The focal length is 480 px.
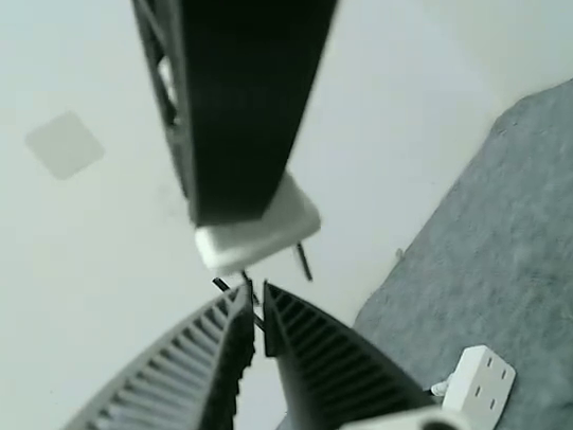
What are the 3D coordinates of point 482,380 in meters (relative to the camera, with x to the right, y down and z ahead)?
(0.123, 0.104, 0.297)

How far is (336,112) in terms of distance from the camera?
62.0cm

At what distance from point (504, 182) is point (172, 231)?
378mm

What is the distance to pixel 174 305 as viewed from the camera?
0.50 m

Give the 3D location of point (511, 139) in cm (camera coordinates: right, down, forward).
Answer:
(30.0, -10.1, 63.1)

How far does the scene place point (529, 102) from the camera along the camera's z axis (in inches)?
26.98

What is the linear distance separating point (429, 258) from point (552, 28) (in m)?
0.34

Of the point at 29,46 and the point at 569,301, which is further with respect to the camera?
the point at 29,46

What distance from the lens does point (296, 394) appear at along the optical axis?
0.307 feet

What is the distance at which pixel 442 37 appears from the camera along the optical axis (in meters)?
0.70

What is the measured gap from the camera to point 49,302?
45.6cm

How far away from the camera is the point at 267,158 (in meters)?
0.07

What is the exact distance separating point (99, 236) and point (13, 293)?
0.09 m

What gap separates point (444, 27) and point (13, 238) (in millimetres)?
625

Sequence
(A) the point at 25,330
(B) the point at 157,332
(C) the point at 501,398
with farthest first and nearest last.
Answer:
(B) the point at 157,332 > (A) the point at 25,330 > (C) the point at 501,398

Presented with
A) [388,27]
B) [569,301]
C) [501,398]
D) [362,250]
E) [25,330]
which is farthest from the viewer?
[388,27]

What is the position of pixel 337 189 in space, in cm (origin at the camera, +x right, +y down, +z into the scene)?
(6.4, -3.3, 59.7)

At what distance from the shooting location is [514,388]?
0.30 m

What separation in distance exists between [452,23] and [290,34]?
0.72m

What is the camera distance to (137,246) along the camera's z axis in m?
0.49

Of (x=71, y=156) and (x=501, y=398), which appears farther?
(x=71, y=156)

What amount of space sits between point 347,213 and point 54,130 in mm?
338

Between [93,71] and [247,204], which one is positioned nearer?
[247,204]
